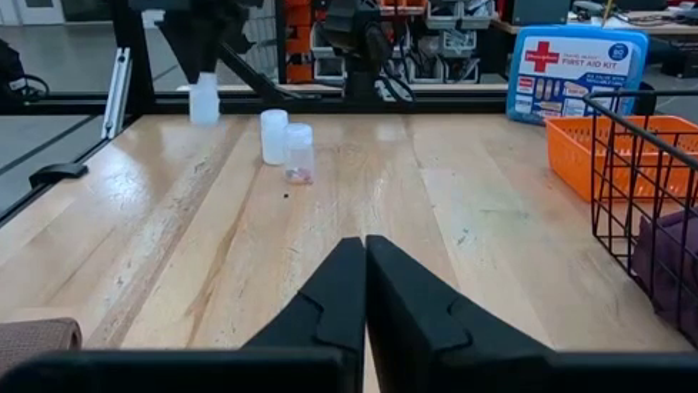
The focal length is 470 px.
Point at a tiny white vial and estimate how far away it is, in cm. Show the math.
Pixel: (204, 97)
Edges: (204, 72), (204, 125)
Size in the image = 125 - 72 = 53 px
True size ≈ 6.4 cm
Distance = focal length × true size / size in the image = 470 × 6.4 / 53 = 56.8 cm
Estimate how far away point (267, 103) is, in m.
0.76
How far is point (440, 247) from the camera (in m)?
0.40
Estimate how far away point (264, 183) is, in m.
0.53
